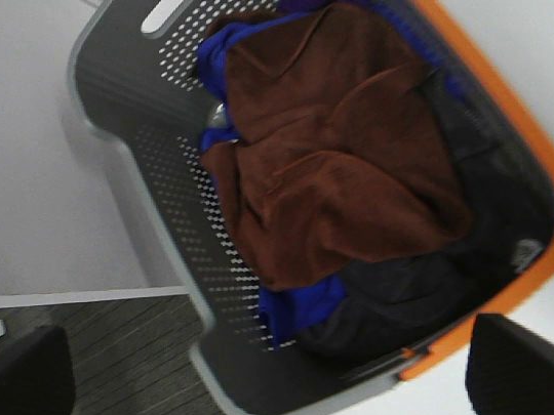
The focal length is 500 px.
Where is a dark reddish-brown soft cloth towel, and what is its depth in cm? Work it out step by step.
Location: (337, 176)
Edges: (216, 178), (432, 112)
Size in the image = √((432 − 216)² + (178 − 112)²) = 226 px
Real size ≈ 20.2 cm
Distance from the camera = focal length × real size ÷ size in the image = 500 × 20.2 ÷ 226 = 44.7 cm
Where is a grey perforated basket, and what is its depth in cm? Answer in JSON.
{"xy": [136, 91], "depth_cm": 50.5}
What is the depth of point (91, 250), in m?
0.460
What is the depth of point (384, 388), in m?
0.289
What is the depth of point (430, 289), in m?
0.393
